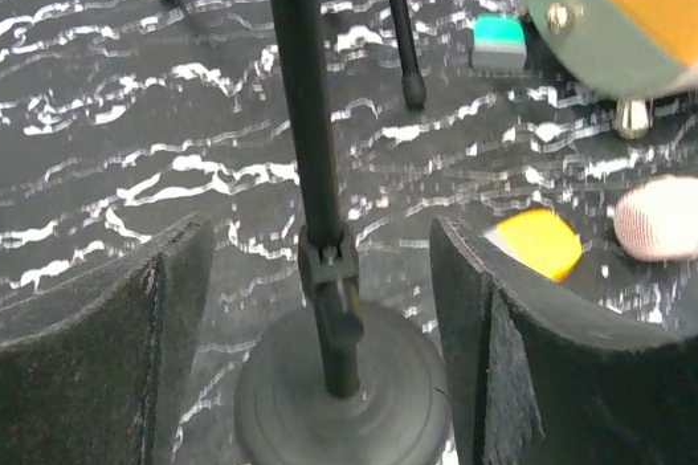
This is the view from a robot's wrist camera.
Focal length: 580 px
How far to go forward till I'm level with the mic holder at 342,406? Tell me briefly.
About 1.1 cm, forward only.
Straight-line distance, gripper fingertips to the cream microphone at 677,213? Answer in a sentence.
The fingertips are 27.0 cm from the cream microphone at 677,213.
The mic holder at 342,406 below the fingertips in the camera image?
Yes.
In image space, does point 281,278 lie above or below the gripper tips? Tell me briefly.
In the frame, point 281,278 is below the gripper tips.
